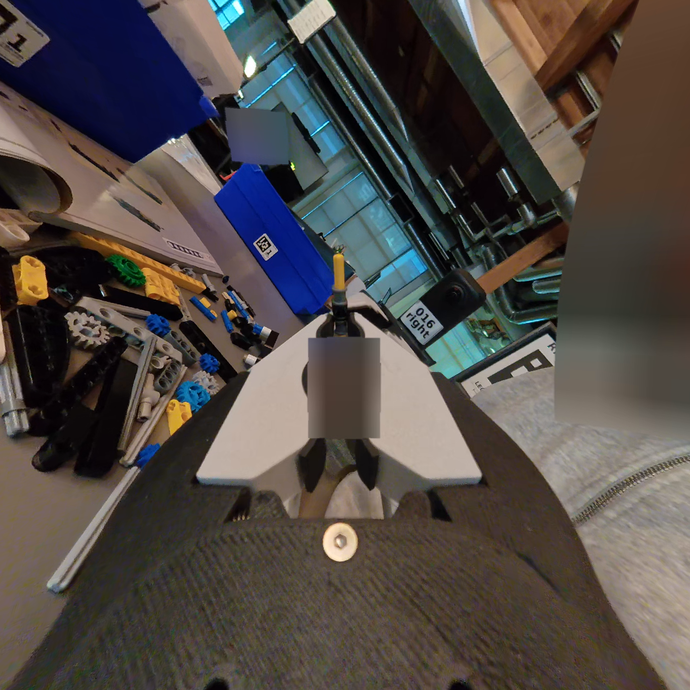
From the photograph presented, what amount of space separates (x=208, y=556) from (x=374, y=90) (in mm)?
5500

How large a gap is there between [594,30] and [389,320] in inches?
125.17

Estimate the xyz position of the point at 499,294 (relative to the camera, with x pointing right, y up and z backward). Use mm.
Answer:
(2074, 672, -3881)

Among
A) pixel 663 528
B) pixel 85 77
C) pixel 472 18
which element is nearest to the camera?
pixel 663 528

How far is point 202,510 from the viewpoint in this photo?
0.06 meters

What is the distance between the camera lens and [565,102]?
255.2 centimetres

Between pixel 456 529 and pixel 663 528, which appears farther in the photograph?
pixel 663 528

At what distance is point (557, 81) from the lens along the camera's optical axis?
246.9 cm

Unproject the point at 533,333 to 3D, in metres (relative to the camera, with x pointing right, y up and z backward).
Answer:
(0.511, 0.032, -0.786)

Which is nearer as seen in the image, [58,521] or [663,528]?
[58,521]

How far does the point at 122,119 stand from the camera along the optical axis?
248mm

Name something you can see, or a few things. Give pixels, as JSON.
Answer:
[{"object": "windows", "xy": [358, 220]}]

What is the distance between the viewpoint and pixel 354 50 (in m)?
3.92

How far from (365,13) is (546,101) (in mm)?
3233

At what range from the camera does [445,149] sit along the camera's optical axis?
4.13 meters

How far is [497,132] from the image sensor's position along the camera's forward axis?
2.44 metres

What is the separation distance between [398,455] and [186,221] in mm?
355

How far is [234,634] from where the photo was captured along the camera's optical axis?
4.1 centimetres
